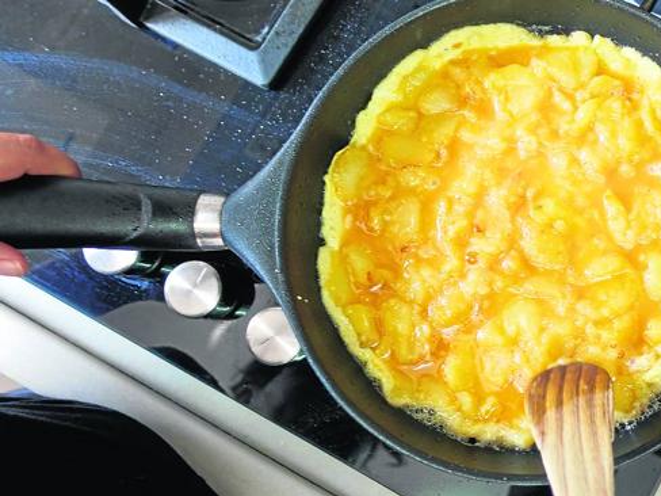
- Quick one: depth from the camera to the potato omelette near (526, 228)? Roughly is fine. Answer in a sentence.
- The depth of the potato omelette near (526, 228) is 80 cm.
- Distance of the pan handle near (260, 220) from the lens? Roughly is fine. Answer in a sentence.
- The pan handle near (260, 220) is at a depth of 77 cm.
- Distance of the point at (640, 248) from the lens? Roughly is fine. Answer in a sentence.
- Seen from the camera, the point at (640, 248) lies at a depth of 80 cm.
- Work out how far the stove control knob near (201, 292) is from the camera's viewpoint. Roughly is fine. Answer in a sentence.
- Looking through the camera, the stove control knob near (201, 292) is about 87 cm away.
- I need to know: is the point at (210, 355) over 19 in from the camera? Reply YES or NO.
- YES
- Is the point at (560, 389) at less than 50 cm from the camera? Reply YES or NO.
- NO
